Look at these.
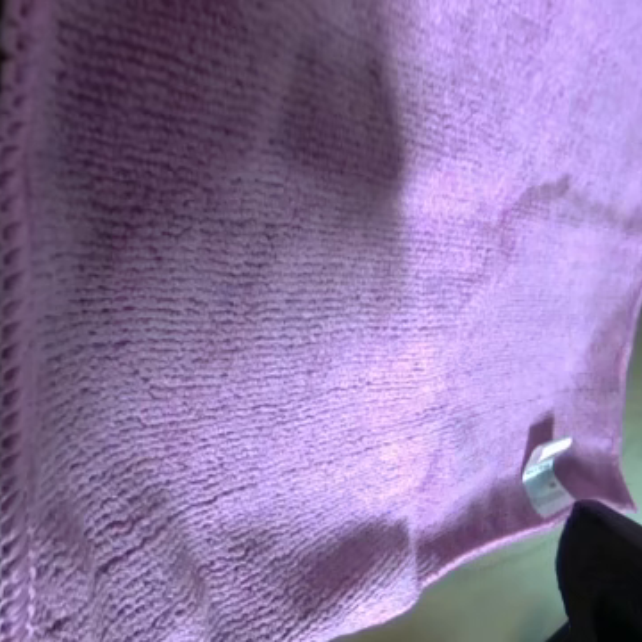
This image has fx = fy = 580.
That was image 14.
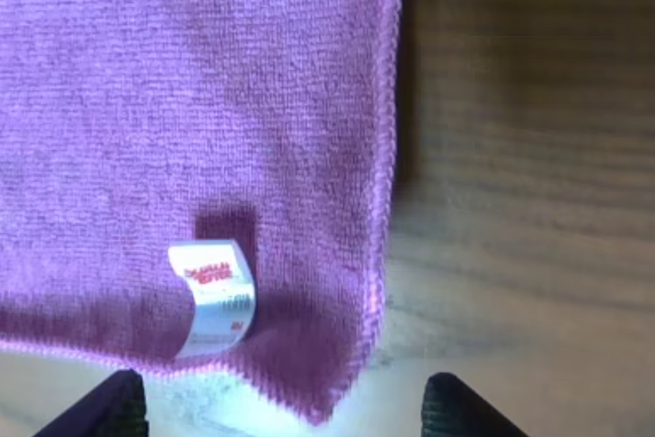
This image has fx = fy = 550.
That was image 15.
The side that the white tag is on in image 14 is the right.
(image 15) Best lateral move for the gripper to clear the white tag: right.
